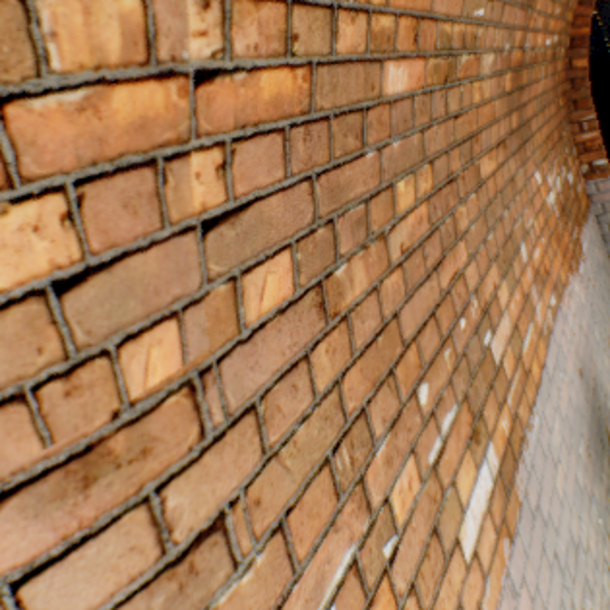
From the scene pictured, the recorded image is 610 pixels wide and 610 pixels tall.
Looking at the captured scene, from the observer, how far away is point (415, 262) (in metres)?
1.51

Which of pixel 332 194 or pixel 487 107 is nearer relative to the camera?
pixel 332 194

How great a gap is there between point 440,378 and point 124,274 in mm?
1076

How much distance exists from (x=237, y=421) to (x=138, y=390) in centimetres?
18

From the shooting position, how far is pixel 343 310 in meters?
1.17

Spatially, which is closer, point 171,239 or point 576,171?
point 171,239

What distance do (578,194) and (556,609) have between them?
10.9 ft

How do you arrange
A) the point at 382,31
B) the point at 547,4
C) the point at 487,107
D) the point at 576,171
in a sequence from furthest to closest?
the point at 576,171 → the point at 547,4 → the point at 487,107 → the point at 382,31

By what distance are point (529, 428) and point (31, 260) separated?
197cm

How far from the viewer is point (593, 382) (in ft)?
11.1

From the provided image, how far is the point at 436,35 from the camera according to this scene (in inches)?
58.5

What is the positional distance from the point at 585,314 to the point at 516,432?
1.90m

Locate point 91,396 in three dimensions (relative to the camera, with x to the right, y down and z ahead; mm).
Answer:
(-219, 87, 709)

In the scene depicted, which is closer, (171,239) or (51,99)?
(51,99)

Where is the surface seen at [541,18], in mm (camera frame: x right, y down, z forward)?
(1284, -1545, 3028)

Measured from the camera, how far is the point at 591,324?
3.76 meters

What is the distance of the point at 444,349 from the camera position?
5.41ft

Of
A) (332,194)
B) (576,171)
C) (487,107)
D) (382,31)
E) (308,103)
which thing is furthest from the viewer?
(576,171)

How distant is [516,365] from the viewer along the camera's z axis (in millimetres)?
2230

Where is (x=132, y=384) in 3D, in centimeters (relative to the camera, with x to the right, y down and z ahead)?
(-19, 8, 74)

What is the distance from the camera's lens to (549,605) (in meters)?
2.02

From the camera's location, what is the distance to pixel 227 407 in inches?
34.4

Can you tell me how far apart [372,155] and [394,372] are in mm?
466
